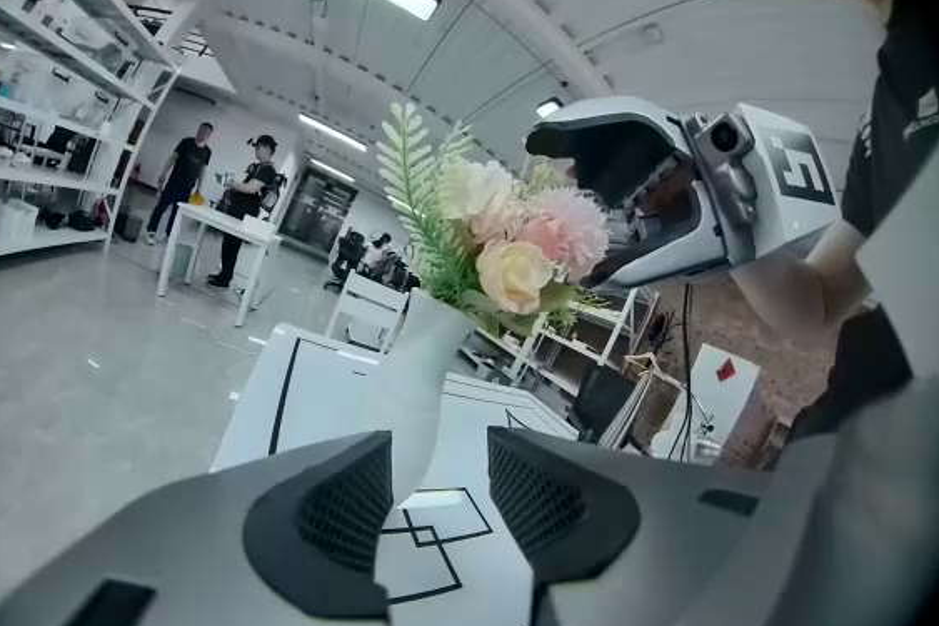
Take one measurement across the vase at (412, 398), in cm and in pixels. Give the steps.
True span ≈ 5.9 cm
Edge pixels: (371, 385), (439, 407)
Span in the image = √((439 - 371)² + (407 - 385)²) = 71 px
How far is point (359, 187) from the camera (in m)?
5.00
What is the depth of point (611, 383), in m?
1.47
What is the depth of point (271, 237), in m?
1.72
